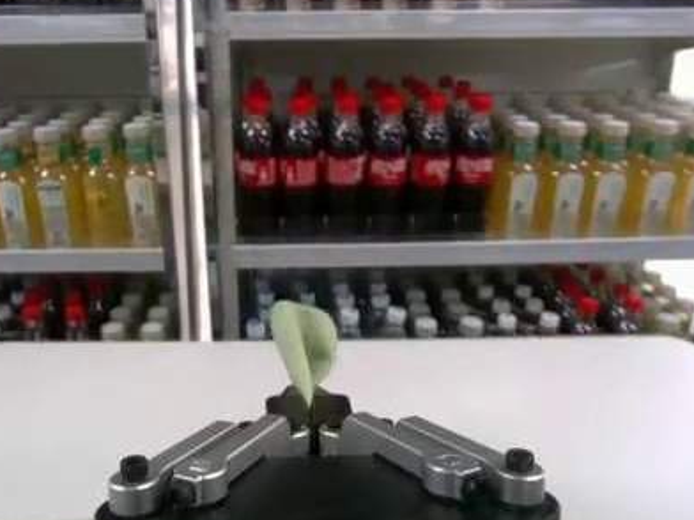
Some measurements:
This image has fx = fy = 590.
A string stretched from the surface at x=558, y=298 to the surface at x=165, y=168 would measure 73.8 centimetres.
Between the surface at x=393, y=237 and the surface at x=590, y=23, the distance is 42.7 centimetres.
As the crow flies, the surface at x=393, y=197 to the surface at x=420, y=22 is 26.4 centimetres.
